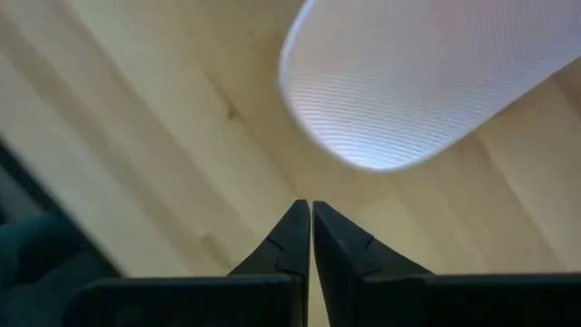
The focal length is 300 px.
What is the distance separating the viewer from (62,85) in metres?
0.20

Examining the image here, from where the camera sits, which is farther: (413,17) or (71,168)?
(71,168)

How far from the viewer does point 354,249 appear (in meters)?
0.07

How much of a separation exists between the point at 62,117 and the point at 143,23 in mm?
102

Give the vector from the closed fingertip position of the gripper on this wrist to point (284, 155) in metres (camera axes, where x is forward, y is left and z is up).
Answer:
(0.055, 0.014, 0.023)

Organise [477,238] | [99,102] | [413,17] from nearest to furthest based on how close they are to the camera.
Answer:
1. [413,17]
2. [477,238]
3. [99,102]

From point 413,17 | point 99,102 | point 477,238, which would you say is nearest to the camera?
point 413,17

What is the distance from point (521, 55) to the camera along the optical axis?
11.3 cm

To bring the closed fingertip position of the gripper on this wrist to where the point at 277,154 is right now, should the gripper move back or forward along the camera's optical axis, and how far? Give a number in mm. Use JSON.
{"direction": "forward", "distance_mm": 56}

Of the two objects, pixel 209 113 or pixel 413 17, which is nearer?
pixel 413 17

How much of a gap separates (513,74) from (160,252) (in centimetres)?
23.9

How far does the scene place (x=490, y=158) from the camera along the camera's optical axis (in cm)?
13.3

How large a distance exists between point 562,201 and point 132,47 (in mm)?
232

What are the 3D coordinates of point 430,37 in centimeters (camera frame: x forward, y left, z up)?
(11.8, -5.6, 5.1)

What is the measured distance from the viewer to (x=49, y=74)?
199mm

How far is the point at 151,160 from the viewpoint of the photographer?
198 mm

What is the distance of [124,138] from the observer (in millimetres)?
197

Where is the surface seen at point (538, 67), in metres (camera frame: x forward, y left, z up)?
(0.113, -0.095, 0.037)

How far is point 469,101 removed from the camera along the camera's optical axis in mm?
124

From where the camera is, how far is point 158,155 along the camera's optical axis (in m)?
0.19

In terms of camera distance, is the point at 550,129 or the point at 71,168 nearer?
the point at 550,129

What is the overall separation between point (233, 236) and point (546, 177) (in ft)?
0.56

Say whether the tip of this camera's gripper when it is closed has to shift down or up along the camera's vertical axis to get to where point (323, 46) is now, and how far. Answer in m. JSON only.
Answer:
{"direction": "up", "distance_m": 0.069}

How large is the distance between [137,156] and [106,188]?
44 mm

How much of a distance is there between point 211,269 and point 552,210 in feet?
0.66

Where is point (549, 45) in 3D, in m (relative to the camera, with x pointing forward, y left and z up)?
(0.109, -0.096, 0.044)

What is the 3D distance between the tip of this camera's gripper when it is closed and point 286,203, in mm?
68
